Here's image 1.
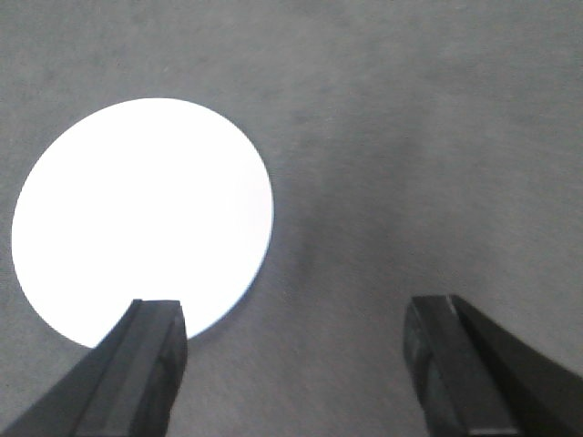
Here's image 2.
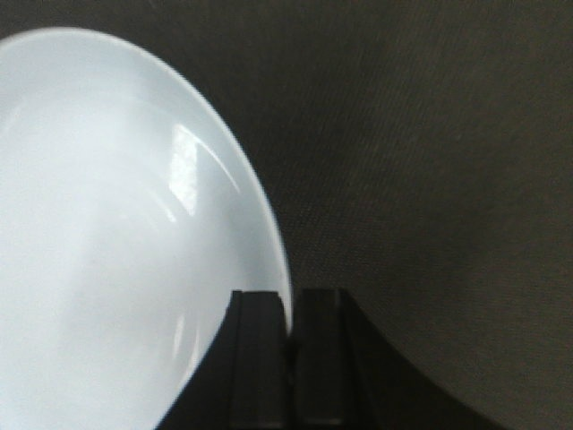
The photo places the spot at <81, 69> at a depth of 0.152 meters.
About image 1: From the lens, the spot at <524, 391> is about 0.074 meters away.
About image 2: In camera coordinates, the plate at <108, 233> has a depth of 0.159 meters.
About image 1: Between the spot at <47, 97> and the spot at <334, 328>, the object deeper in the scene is the spot at <47, 97>.
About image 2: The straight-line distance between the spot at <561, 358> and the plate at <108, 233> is 0.208 meters.
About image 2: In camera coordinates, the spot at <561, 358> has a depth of 0.208 meters.
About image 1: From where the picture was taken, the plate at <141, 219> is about 0.333 meters away.
